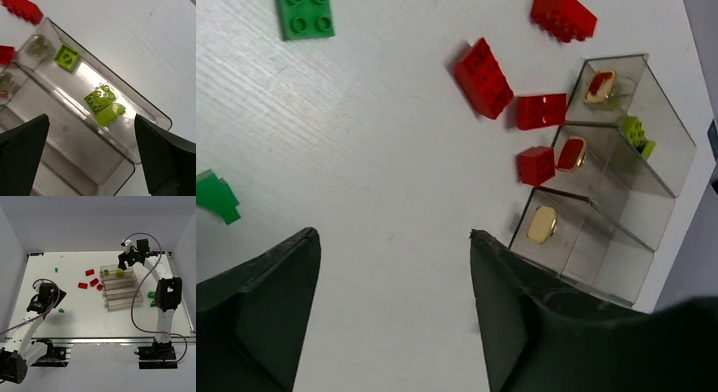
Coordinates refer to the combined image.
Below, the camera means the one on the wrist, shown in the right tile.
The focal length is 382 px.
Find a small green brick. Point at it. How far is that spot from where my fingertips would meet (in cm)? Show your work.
Where the fingertips would meet: at (394, 238), depth ≈ 14.9 cm
Small green brick: at (213, 195), depth ≈ 22.0 cm
Ahead = object depth - fingertip depth = 22.0 - 14.9 = 7.1 cm
Right of the fingertips ≈ -10.8 cm
Down from the fingertips ≈ -1.6 cm
Distance = √(ahead² + right² + down²) = √(7.1² + (-10.8)² + (-1.6)²) = 13.0 cm
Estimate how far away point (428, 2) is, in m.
0.29
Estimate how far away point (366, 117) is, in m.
0.28
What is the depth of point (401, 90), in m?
0.30
